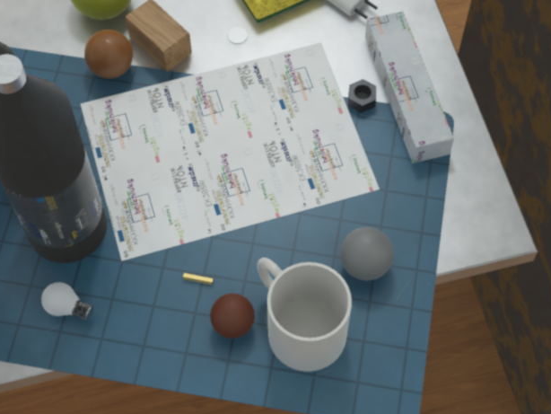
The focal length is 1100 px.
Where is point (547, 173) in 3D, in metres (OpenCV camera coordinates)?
(0.395, -0.048, 1.591)

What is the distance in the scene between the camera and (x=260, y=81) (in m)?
1.301

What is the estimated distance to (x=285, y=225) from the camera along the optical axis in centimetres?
121.6

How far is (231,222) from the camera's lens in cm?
121.8

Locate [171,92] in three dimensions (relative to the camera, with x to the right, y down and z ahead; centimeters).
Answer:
(-12.2, -13.4, 129.5)

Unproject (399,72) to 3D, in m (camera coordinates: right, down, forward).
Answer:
(0.143, -0.155, 1.262)

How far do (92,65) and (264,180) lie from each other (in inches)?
9.48

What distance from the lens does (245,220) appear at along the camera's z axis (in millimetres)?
1219

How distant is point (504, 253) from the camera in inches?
47.29

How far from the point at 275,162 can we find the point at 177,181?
0.371 feet

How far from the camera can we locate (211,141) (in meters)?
1.265

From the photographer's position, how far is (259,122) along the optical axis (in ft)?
4.186

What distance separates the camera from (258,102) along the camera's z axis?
128.8cm

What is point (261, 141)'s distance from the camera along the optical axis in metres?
1.264
